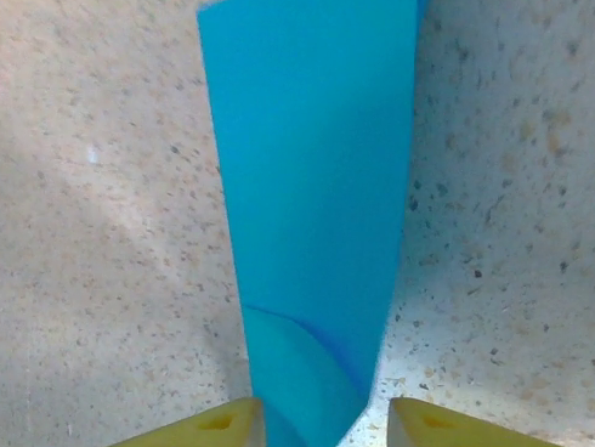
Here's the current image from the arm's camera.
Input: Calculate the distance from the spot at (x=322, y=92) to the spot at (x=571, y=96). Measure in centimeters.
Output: approximately 7.2 centimeters
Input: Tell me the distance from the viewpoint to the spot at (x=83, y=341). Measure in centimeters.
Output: approximately 28.8 centimeters
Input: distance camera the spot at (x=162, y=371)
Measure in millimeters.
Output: approximately 236 millimeters
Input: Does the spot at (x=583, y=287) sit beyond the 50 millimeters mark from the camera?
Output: yes
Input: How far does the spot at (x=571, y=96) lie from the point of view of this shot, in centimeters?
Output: approximately 11.2 centimeters
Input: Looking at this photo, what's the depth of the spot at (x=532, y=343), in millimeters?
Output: approximately 122 millimeters
